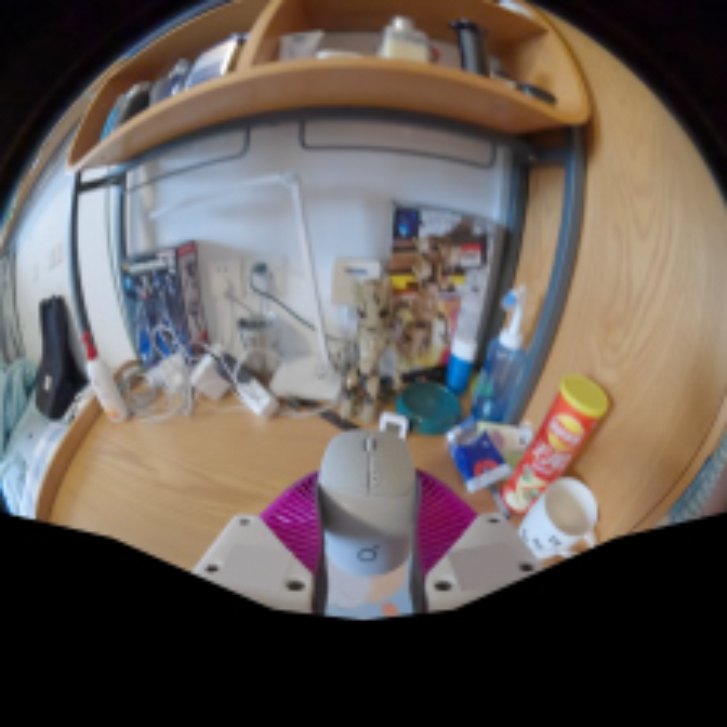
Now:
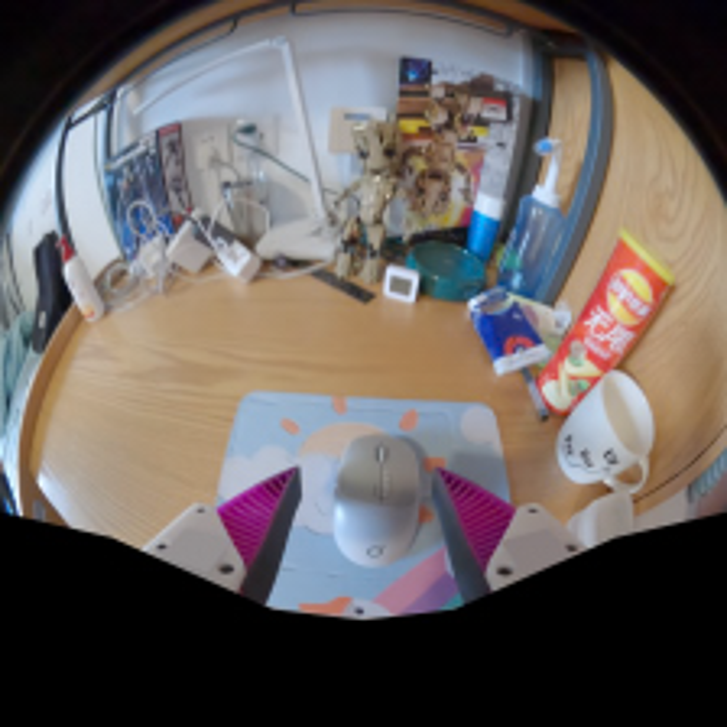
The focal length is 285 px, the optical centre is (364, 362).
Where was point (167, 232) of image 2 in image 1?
[186, 353]
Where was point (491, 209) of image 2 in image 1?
[465, 353]
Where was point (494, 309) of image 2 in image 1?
[467, 440]
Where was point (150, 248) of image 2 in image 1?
[171, 367]
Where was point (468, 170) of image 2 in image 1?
[447, 317]
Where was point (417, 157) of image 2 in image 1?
[405, 309]
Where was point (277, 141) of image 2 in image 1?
[285, 284]
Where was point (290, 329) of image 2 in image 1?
[308, 464]
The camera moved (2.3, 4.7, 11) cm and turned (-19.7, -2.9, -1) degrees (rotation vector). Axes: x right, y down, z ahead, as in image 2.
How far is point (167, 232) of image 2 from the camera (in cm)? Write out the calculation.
Same point in image 1: (186, 353)
Lens distortion: too large to triangulate
Depth by eye ~ 41.0 cm
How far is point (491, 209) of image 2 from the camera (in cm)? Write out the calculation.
Same point in image 1: (465, 353)
Lens distortion: too large to triangulate
Depth by eye ~ 34.8 cm
